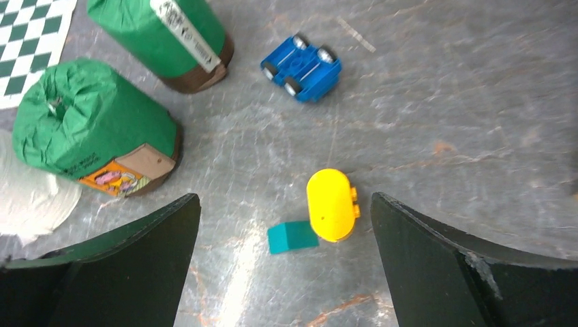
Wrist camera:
If you push the bare white roll sideways from its left side, as seen from the camera, does it move toward the gripper or away from the gripper?
toward the gripper
Does nudging the blue toy car on its left side, as the camera sees it, move it closer or farther, relative to the bare white roll?
farther
